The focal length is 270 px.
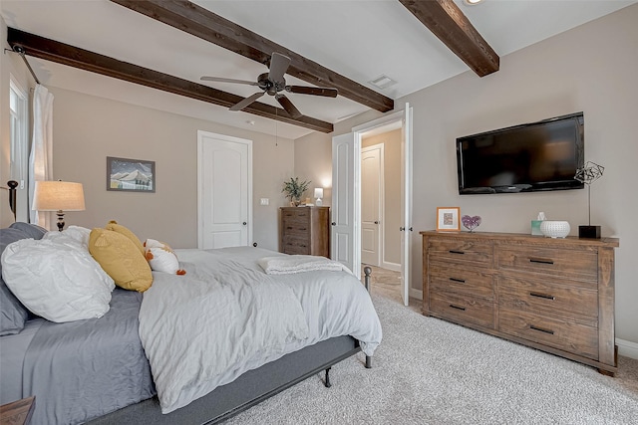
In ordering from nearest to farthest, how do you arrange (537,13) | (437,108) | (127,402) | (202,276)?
(127,402) < (202,276) < (537,13) < (437,108)

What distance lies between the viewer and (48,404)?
95 centimetres

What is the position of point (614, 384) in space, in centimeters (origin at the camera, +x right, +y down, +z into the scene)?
(195, 114, 175)

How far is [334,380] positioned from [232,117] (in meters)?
4.14

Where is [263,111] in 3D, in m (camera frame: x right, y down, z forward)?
(-0.83, -1.52, 4.01)

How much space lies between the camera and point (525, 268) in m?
2.23

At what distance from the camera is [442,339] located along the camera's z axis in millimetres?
2377

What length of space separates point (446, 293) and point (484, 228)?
2.74ft

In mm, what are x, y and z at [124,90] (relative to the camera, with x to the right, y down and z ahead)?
(-2526, -1589, 3453)

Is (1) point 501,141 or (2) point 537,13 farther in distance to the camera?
(1) point 501,141

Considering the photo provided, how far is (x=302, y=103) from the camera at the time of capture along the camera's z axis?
393cm

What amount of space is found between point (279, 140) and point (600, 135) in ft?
15.5

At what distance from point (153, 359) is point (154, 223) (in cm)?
350

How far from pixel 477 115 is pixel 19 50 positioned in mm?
4400

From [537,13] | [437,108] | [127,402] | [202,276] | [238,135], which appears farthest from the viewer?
[238,135]

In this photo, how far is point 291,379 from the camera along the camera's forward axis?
1547mm

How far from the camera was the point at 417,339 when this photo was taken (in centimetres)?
238

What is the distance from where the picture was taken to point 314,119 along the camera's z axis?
464 centimetres

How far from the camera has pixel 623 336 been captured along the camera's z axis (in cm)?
212

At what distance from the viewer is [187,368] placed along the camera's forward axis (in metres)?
1.14

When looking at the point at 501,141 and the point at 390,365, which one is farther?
the point at 501,141

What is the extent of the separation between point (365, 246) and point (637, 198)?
13.7 ft

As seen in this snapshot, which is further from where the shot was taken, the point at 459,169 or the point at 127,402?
the point at 459,169
